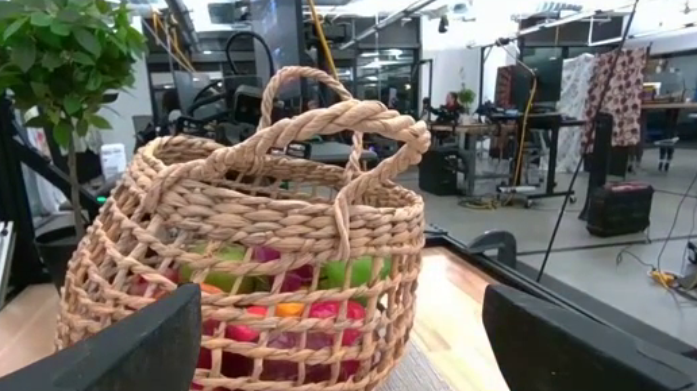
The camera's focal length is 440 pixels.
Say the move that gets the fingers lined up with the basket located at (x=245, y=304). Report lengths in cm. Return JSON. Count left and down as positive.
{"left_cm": 5.0, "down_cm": 8.3}

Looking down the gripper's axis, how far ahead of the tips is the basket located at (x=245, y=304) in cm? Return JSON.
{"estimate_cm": 13.6}

